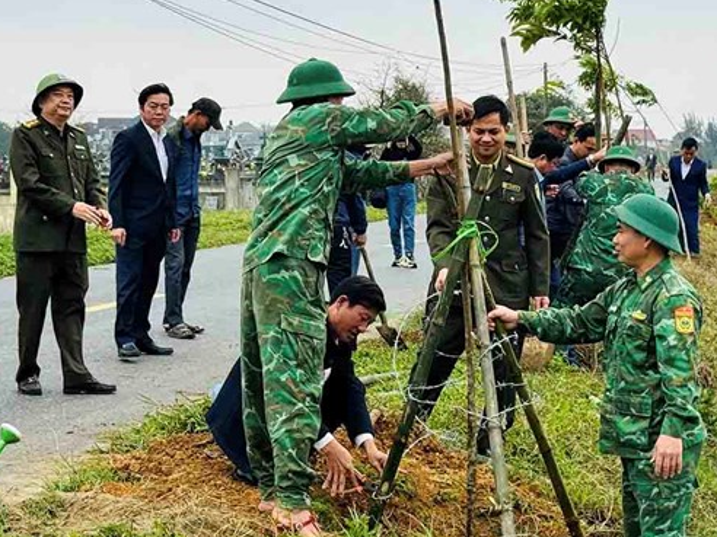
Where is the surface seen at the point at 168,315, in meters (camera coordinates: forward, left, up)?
(10.39, 1.63, -0.40)

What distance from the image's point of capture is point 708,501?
709 cm

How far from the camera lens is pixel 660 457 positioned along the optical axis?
4.62 m

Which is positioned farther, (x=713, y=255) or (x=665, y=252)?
(x=713, y=255)

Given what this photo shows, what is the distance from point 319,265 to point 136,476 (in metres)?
1.44

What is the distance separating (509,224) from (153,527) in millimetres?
2723

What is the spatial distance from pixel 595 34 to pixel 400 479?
6732 mm

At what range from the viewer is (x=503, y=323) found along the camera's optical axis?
16.3ft

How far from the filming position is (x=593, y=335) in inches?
204

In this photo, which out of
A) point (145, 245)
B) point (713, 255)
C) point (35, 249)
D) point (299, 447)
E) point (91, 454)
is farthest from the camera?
point (713, 255)

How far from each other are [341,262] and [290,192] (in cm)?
345

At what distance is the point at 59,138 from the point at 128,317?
6.65 ft

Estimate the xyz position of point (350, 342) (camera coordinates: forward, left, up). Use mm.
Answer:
(5261, 35, -323)

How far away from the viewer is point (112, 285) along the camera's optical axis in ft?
47.0

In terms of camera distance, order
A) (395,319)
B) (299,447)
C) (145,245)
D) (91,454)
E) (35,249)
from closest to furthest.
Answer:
(299,447)
(91,454)
(35,249)
(145,245)
(395,319)

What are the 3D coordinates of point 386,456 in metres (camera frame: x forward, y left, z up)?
(5.23, -0.12, -0.81)

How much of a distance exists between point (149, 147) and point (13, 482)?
3829 millimetres

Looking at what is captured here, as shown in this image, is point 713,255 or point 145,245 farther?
point 713,255

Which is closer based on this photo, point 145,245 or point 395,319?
point 145,245

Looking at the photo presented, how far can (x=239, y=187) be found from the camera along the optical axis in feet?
114

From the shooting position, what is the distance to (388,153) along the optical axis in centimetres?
754

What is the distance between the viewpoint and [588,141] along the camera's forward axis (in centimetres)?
921

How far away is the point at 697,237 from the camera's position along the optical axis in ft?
52.2
